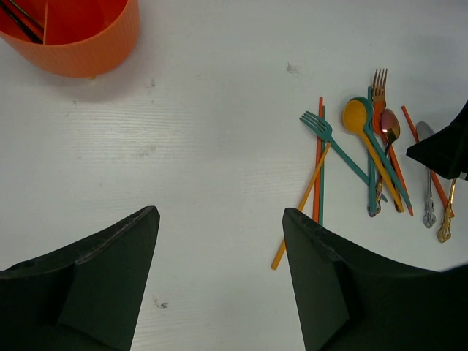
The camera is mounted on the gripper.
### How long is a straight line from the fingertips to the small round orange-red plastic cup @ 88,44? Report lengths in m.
0.231

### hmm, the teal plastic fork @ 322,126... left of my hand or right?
right

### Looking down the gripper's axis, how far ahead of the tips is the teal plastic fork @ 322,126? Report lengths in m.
0.226

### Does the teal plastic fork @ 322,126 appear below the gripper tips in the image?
no

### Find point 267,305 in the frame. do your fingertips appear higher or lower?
higher

